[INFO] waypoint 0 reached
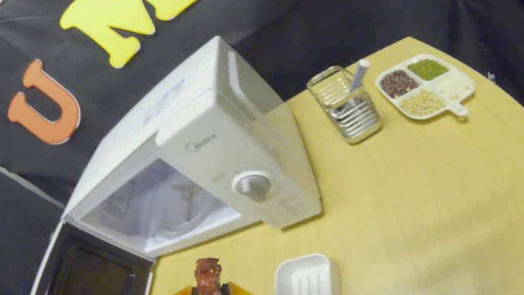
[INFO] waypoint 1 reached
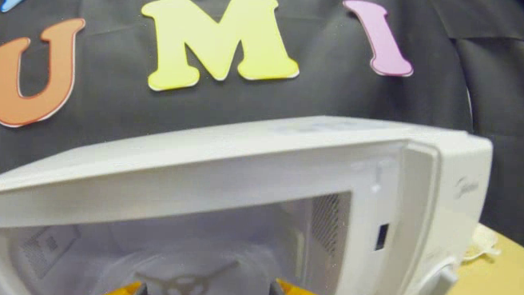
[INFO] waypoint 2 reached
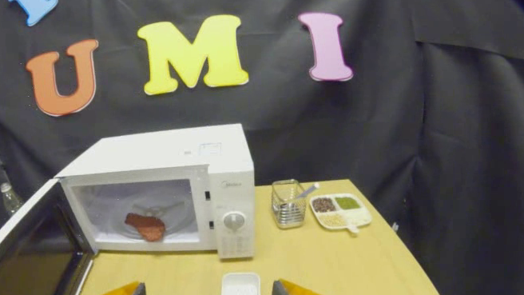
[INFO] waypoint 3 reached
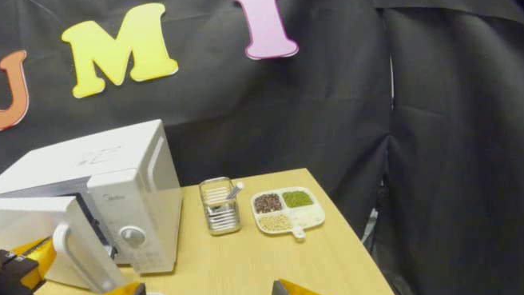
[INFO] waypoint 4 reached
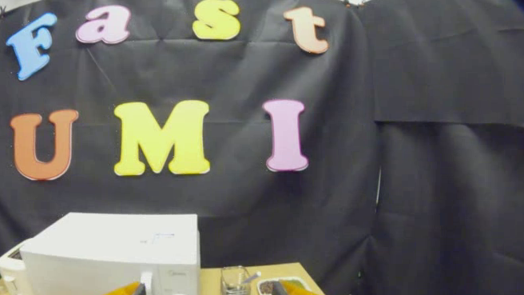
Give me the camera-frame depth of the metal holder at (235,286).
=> 24.0 inches
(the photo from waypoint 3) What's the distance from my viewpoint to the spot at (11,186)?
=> 12.1 inches
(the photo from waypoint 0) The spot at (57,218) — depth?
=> 26.1 inches
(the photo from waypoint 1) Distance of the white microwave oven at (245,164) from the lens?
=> 4.7 inches
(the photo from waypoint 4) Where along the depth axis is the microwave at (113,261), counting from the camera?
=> 15.2 inches
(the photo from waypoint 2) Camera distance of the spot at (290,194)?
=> 26.5 inches
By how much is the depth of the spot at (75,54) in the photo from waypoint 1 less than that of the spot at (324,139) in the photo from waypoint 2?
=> 19.2 inches
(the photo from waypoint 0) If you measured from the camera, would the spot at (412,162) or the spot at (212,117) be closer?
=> The spot at (212,117)
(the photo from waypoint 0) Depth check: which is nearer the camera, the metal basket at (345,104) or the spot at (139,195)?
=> The metal basket at (345,104)
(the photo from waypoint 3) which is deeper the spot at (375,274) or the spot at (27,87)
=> The spot at (27,87)
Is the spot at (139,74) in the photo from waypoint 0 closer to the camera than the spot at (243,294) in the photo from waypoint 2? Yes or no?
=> No
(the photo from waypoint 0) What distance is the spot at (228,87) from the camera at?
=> 11.0 inches
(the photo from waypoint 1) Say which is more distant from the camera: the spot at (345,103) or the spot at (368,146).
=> The spot at (345,103)
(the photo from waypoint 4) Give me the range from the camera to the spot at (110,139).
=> 33.1 inches
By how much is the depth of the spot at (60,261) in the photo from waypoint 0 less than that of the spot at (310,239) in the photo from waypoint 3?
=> 8.3 inches
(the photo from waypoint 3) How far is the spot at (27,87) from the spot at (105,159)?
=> 24.9 inches
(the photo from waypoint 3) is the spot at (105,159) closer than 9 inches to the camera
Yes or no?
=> No
